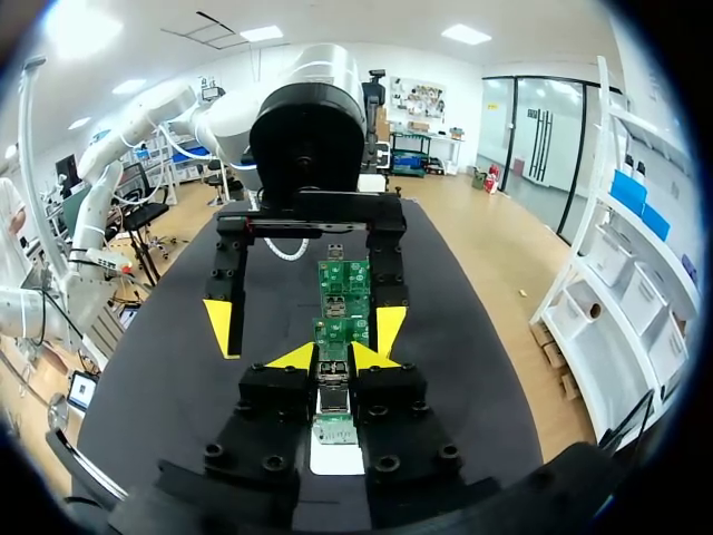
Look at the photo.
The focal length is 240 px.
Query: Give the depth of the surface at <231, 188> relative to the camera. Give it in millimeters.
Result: around 2299 mm
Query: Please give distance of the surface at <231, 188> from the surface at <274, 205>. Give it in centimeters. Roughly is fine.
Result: around 254 cm
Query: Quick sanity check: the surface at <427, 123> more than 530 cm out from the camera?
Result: nope
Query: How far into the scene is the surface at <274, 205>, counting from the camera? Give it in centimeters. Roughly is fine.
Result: around 16 cm
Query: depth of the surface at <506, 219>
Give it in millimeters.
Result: around 2468 mm
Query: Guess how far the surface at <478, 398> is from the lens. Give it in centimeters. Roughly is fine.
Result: around 23 cm
